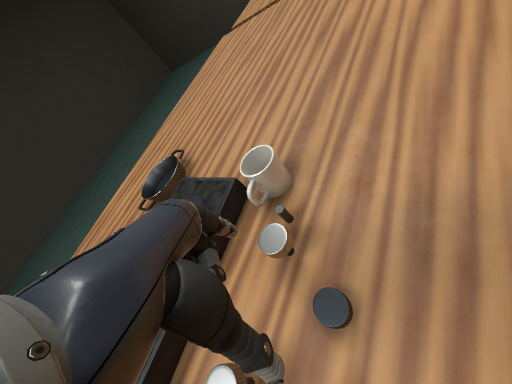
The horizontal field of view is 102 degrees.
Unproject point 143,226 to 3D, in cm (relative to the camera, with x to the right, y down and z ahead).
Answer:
(-5.3, 1.6, 9.8)

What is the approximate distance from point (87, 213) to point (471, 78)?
16.784 feet

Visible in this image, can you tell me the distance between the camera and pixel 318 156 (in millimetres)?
453

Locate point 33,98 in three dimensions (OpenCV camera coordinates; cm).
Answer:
(-472.6, -198.6, 443.5)

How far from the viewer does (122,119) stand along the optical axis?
5.734 meters

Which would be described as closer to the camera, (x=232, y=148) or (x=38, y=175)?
(x=232, y=148)

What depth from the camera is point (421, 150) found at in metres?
0.341

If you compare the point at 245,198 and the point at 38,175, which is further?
the point at 38,175

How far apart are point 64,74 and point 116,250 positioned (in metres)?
6.962

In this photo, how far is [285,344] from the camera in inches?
11.99

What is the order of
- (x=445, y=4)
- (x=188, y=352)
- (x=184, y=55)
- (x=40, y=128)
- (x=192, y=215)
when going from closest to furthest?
(x=192, y=215)
(x=188, y=352)
(x=445, y=4)
(x=40, y=128)
(x=184, y=55)

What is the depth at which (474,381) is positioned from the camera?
202mm

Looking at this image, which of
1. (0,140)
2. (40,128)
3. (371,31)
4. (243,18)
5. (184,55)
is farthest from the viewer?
(184,55)

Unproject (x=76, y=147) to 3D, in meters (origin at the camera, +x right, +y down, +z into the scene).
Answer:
(-4.308, -1.068, 5.011)

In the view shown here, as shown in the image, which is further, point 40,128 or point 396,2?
point 40,128

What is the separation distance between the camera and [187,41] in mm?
5599

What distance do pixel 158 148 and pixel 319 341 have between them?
1.030 meters

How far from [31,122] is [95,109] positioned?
1255mm

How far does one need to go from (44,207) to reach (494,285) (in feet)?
21.767

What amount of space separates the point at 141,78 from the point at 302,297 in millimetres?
7512

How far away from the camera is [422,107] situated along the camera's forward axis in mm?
380

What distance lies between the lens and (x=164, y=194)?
0.683 m

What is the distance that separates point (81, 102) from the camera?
5.046 metres
